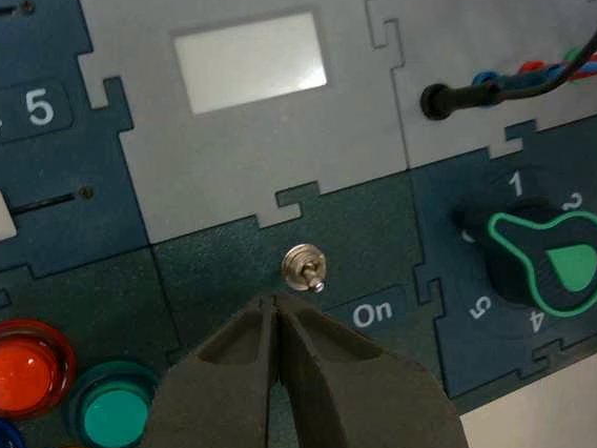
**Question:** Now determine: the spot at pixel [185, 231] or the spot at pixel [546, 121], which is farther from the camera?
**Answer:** Out of the spot at pixel [185, 231] and the spot at pixel [546, 121], the one further from the camera is the spot at pixel [546, 121].

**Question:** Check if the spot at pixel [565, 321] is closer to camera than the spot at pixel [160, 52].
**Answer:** No.

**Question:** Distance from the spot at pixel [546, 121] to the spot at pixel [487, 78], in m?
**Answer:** The real-world distance between the spot at pixel [487, 78] and the spot at pixel [546, 121] is approximately 0.037 m.

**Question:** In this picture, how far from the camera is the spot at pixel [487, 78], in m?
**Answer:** As far as I can tell, the spot at pixel [487, 78] is 0.193 m from the camera.

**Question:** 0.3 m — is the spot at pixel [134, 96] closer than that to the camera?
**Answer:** Yes.

